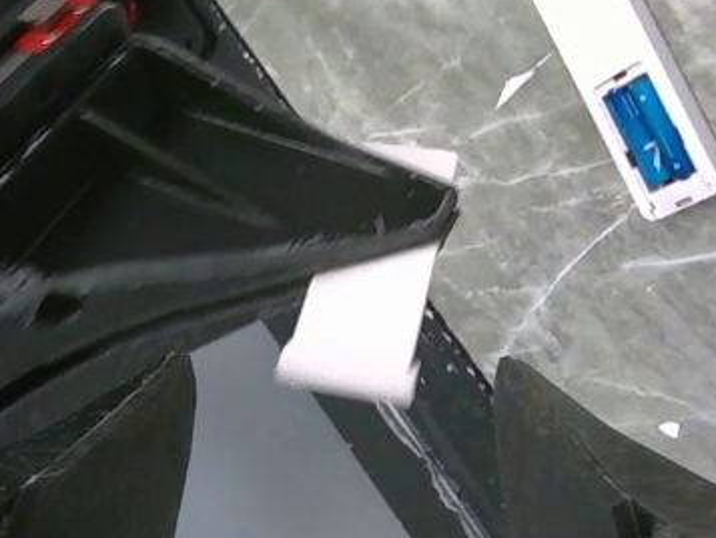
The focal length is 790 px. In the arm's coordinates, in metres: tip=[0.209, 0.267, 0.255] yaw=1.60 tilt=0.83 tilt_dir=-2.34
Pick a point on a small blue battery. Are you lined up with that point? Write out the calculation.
Small blue battery: at (654, 141)
Where the gripper would land if lowered vertically: (344, 371)
Gap right in the image ≈ -0.020 m, ignoring height (the point only appears right of the landing spot because of the viewpoint)
Gap up in the image ≈ 0.016 m
Image right, in the arm's axes = (cos(yaw), sin(yaw)) = (cos(1.60), sin(1.60)) = (-0.029, 1.000)
Image up, in the arm's axes = (-sin(yaw), cos(yaw)) = (-1.000, -0.029)
Move = gap right × image right + gap up × image up = -0.020 × (-0.029, 1.000) + 0.016 × (-1.000, -0.029) = (-0.015, -0.020) m
New position = tip + move = (0.209, 0.267) + (-0.015, -0.020) = (0.194, 0.247) m
Distance to move = √((-0.015)² + (-0.020)²) = 0.025 m
Lined up (within 0.02 m)? 0.025 ≥ 0.02, so no
